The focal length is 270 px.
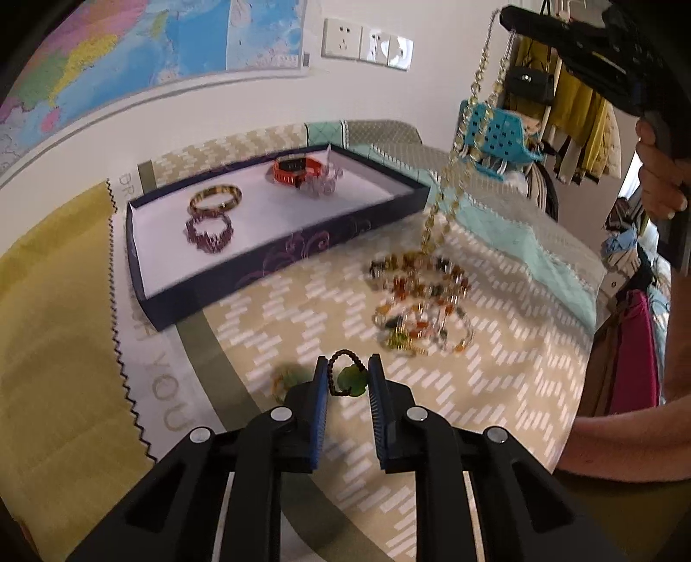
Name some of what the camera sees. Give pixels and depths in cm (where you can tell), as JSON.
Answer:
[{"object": "clear crystal bracelet", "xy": [322, 183]}, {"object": "orange band", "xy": [298, 169]}, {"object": "gold bangle", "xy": [215, 198]}, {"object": "patterned cloth", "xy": [497, 389], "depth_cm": 14.3}, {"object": "shallow dark-blue tray", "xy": [277, 268], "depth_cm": 19.6}, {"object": "green stone", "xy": [352, 380], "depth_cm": 12.8}]

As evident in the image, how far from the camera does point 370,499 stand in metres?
0.094

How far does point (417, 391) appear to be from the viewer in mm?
146

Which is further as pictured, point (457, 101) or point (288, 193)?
point (457, 101)

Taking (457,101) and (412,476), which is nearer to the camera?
(412,476)

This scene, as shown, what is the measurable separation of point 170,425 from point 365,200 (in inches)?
11.09

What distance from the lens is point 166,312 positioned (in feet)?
0.475

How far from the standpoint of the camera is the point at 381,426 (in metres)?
0.078

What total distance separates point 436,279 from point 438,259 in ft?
0.082

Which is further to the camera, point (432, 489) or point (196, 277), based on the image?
point (196, 277)

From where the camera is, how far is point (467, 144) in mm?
745

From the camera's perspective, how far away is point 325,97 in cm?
40.0

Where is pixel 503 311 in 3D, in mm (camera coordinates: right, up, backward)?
(133, -11, -195)

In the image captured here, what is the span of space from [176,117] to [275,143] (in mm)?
177

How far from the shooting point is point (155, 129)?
24.7cm

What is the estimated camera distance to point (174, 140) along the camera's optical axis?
0.917 ft

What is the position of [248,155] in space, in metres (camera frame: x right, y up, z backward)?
(-0.158, 0.231, -0.362)

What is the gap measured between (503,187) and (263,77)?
0.464 meters
